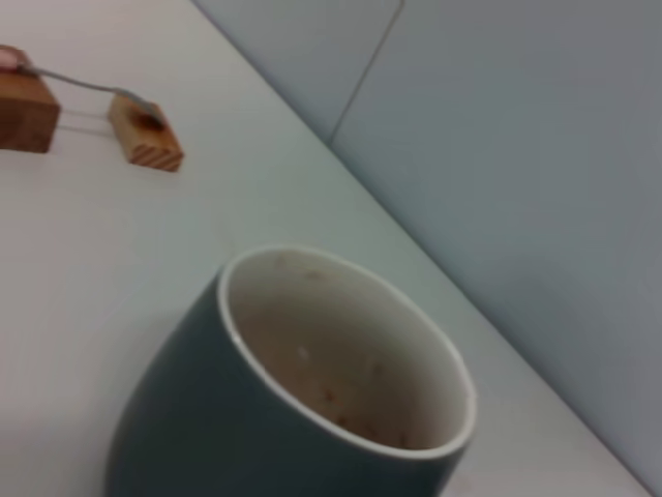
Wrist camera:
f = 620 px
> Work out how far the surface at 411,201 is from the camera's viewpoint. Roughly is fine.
~509 mm
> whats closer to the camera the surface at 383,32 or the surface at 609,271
the surface at 609,271
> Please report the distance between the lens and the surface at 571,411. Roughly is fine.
~396 mm
